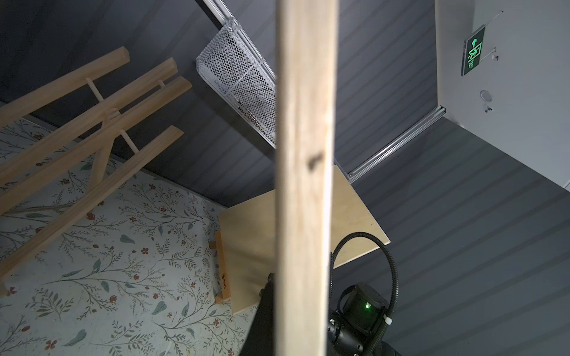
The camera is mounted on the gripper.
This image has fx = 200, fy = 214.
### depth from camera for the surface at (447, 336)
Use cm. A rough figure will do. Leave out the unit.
59

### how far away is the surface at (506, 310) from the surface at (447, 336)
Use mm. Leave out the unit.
167

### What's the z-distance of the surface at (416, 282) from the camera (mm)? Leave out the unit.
676

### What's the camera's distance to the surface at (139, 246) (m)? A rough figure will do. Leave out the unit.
0.47

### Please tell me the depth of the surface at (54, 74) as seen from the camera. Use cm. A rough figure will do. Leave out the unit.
43

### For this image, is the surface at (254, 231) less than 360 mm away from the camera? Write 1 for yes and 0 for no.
0

